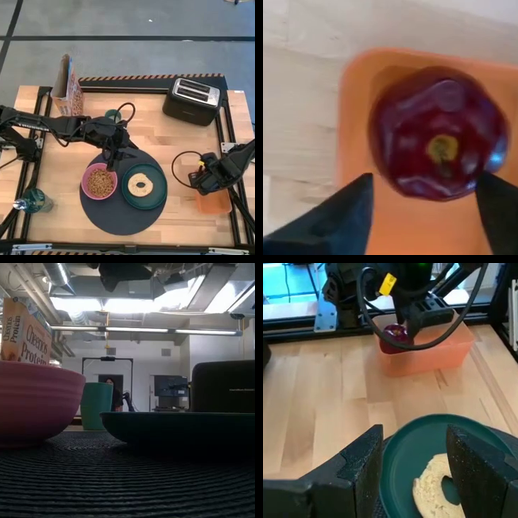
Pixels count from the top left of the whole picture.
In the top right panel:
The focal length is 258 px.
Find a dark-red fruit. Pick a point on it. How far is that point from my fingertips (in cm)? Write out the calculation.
Where the fingertips would meet: pixel (425, 182), depth ≈ 10.9 cm
Dark-red fruit: pixel (440, 133), depth ≈ 10.9 cm
Forward = object depth − fingertip depth = 10.9 − 10.9 = 0.0 cm
Right of the fingertips ≈ 0.6 cm
Down from the fingertips ≈ -2.1 cm
Distance = √(forward² + right² + down²) = √(0.0² + 0.6² + (-2.1)²) = 2.2 cm
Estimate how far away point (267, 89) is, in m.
0.179
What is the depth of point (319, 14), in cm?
16.4
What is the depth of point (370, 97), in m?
0.180
